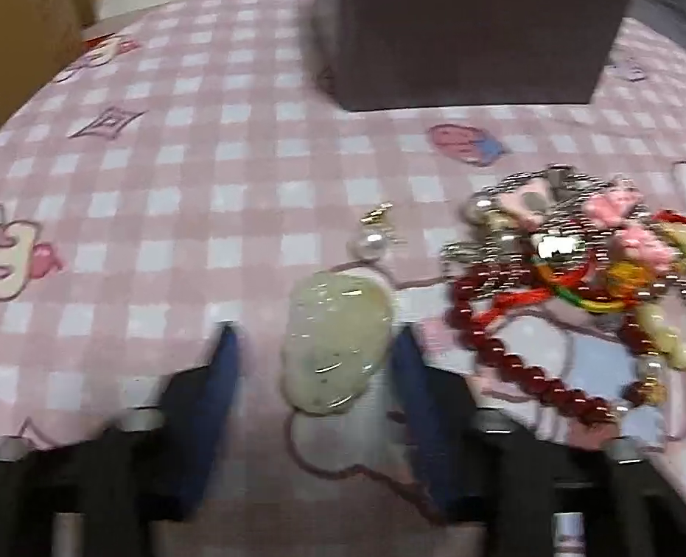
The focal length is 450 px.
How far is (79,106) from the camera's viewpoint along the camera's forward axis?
0.18 metres

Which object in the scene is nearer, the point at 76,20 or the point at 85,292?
the point at 85,292

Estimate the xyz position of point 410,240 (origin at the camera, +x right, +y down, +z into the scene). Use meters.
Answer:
(0.022, -0.012, 0.150)

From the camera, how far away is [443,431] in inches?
3.21

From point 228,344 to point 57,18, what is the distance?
2.715 ft

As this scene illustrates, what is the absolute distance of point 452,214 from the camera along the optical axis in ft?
0.52

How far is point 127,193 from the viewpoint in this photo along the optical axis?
153mm

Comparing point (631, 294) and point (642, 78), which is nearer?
point (631, 294)

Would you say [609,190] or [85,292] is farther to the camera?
[609,190]

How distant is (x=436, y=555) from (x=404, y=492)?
0.02 meters

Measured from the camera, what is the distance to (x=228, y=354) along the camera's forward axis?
0.11 metres

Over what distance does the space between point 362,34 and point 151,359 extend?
13.5 centimetres

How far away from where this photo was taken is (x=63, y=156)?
161 millimetres

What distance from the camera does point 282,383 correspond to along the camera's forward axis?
122mm

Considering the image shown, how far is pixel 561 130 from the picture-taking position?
18.7cm

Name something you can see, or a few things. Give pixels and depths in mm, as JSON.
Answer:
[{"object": "pale green jade pendant", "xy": [334, 338], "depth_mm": 127}]

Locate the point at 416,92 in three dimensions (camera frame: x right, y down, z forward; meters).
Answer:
(0.032, -0.079, 0.182)

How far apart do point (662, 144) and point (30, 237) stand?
29.6 cm
